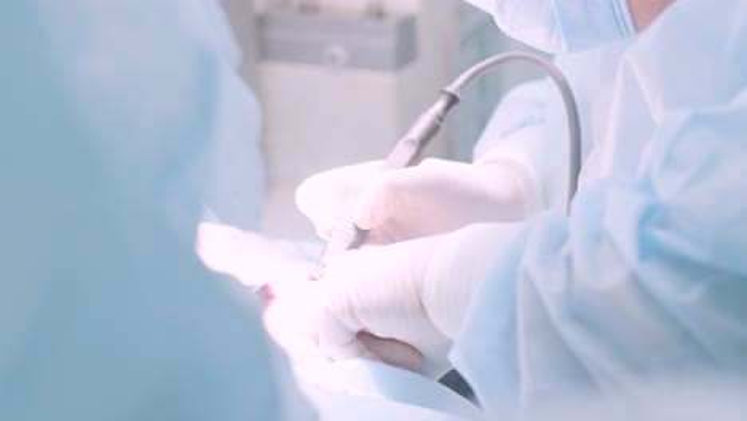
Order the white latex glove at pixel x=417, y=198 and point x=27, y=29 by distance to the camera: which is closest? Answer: Point x=27, y=29
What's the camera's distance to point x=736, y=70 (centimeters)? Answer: Around 83.9 cm
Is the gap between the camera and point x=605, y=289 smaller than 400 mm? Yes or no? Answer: No
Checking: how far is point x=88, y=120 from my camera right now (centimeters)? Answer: Around 64.4 cm
